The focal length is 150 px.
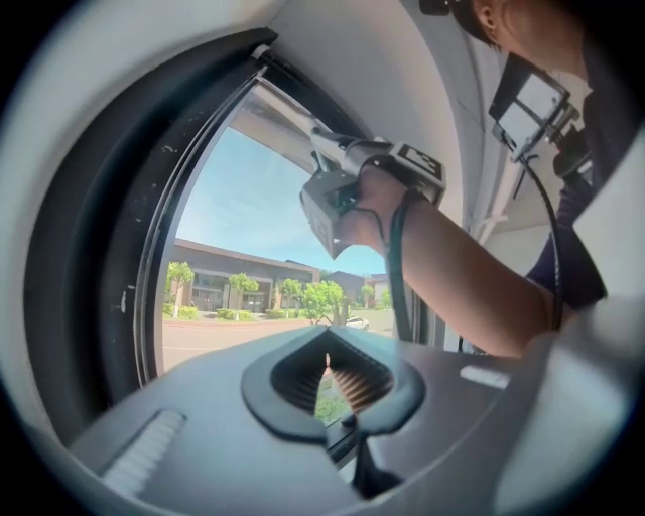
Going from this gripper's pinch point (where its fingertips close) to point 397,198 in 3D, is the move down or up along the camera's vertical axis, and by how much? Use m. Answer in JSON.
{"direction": "up", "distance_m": 0.105}

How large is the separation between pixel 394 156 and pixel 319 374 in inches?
7.88

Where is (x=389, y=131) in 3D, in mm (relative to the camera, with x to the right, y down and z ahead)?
(226, -418, 408)

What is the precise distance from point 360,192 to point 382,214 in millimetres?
30

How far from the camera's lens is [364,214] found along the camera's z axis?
0.137 meters

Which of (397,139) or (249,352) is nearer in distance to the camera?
(249,352)

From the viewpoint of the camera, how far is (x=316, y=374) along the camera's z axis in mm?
87

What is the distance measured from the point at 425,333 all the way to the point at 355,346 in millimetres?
712

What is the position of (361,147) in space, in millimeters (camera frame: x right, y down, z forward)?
(39, -109, 134)

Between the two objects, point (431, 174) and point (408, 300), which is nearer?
point (431, 174)

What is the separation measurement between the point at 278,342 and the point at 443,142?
28.54 inches

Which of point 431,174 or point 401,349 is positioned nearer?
point 401,349

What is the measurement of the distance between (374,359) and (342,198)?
0.128 metres

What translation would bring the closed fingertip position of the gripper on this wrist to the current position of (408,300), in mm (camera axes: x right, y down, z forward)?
(367, 149, 488)

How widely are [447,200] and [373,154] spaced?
923 millimetres

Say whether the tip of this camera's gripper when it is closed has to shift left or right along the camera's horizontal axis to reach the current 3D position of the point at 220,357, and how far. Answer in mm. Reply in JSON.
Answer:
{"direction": "left", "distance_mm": 58}

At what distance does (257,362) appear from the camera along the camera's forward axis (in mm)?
59

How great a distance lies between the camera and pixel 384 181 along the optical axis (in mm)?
129

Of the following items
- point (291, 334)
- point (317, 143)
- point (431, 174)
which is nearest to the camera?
point (291, 334)

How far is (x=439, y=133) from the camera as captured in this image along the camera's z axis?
14.24 inches

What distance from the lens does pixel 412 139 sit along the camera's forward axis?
1.371 ft

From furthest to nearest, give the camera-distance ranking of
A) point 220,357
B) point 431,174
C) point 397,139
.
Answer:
point 397,139 > point 431,174 > point 220,357

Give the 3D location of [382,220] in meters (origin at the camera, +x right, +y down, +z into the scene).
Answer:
(0.055, -0.032, 0.132)

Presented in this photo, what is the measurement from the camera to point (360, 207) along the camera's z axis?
5.40 inches

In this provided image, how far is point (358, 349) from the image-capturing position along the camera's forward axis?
7.4 centimetres

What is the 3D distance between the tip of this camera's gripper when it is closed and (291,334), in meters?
0.035

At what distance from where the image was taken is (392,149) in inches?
5.20
